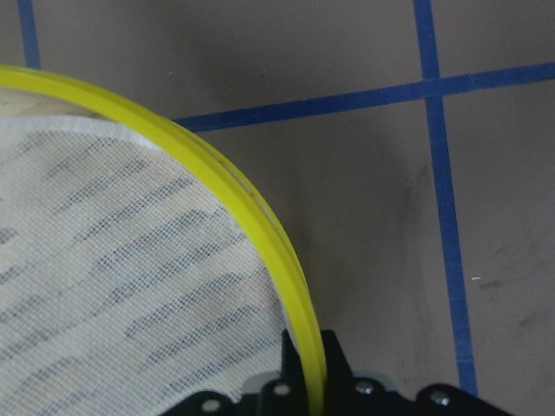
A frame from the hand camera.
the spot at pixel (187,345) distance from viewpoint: 0.177 metres
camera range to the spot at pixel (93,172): 0.171 metres
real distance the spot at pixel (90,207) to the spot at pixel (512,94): 0.232 metres
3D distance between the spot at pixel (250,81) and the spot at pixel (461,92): 0.123 metres
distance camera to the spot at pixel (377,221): 0.235 metres
